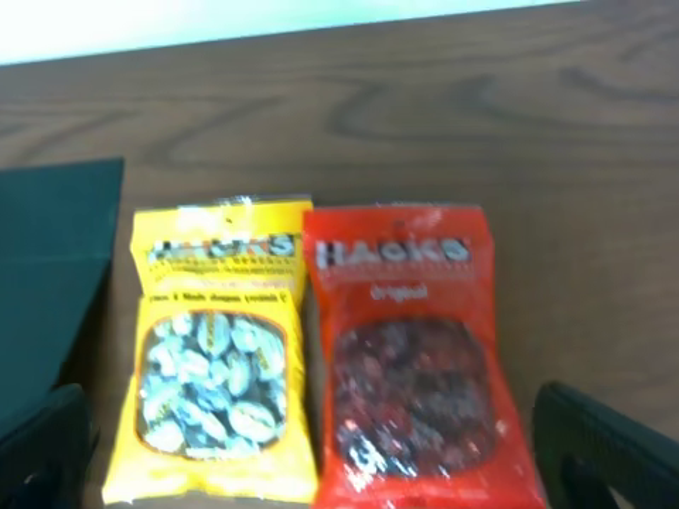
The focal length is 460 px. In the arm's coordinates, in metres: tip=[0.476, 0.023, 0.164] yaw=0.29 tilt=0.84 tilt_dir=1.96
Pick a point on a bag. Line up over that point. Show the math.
Bag: at (212, 433)
Where the gripper would land: (336, 439)
Gap right in the picture ≈ -0.064 m
Gap up in the picture ≈ 0.002 m
Picture right, in the arm's axes = (cos(yaw), sin(yaw)) = (cos(0.29), sin(0.29)) = (0.958, 0.286)
Picture up, in the arm's axes = (-sin(yaw), cos(yaw)) = (-0.286, 0.958)
Move = gap right × picture right + gap up × picture up = -0.064 × (0.958, 0.286) + 0.002 × (-0.286, 0.958) = (-0.062, -0.016) m
Goal = tip + move = (0.476, 0.023) + (-0.062, -0.016) = (0.414, 0.007) m
Distance to move = √((-0.062)² + (-0.016)²) = 0.064 m
Lined up already (within 0.02 m)? 0.064 ≥ 0.02, so no
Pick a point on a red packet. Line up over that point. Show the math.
Red packet: at (426, 450)
Where the gripper would land: (336, 439)
Gap right in the picture ≈ 0.043 m
Gap up in the picture ≈ -0.006 m
Picture right, in the arm's axes = (cos(yaw), sin(yaw)) = (cos(0.29), sin(0.29)) = (0.958, 0.286)
Picture up, in the arm's axes = (-sin(yaw), cos(yaw)) = (-0.286, 0.958)
Move = gap right × picture right + gap up × picture up = 0.043 × (0.958, 0.286) + (-0.006) × (-0.286, 0.958) = (0.043, 0.007) m
Goal = tip + move = (0.476, 0.023) + (0.043, 0.007) = (0.519, 0.030) m
Distance to move = √(0.043² + 0.007²) = 0.044 m
Lined up already (within 0.02 m)? 0.044 ≥ 0.02, so no
